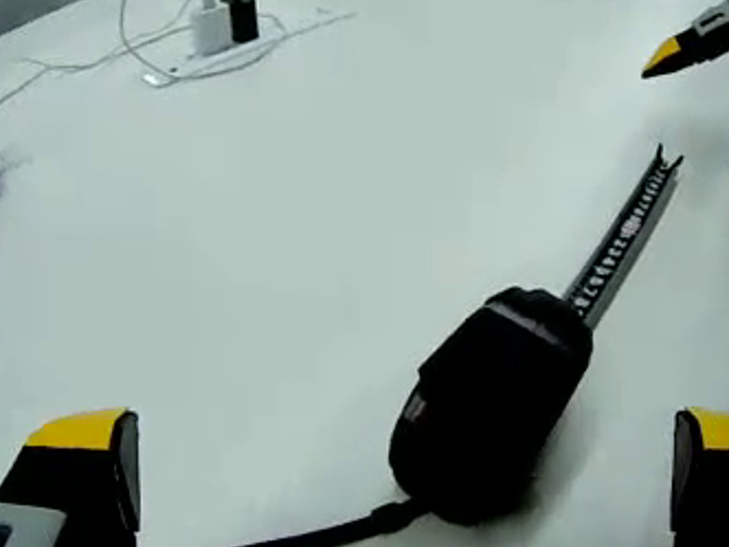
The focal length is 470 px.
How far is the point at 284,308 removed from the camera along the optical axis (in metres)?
0.250

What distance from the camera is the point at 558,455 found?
7.45 inches

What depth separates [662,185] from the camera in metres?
0.297

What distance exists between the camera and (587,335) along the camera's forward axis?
14.5 cm

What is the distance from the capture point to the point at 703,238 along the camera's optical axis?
27.5 centimetres

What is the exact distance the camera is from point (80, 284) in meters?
0.258

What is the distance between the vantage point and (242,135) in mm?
361

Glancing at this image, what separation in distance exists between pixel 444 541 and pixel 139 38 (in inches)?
25.96

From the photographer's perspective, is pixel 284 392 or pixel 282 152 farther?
pixel 282 152

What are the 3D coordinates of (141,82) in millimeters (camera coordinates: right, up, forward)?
(-252, 197, 439)

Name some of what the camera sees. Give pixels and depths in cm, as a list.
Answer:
- blade (626, 240): 26.4 cm
- case (486, 405): 12.8 cm

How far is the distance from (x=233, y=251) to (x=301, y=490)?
5.90 inches

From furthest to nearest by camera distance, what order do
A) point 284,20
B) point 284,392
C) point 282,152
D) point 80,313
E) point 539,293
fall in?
point 284,20
point 282,152
point 80,313
point 284,392
point 539,293

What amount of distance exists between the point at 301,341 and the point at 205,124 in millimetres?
237

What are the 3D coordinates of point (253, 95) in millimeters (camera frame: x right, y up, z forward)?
(-108, 163, 408)

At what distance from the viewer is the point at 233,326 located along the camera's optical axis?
242 mm

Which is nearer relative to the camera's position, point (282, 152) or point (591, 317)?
point (591, 317)

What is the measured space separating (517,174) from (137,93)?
38.3 centimetres
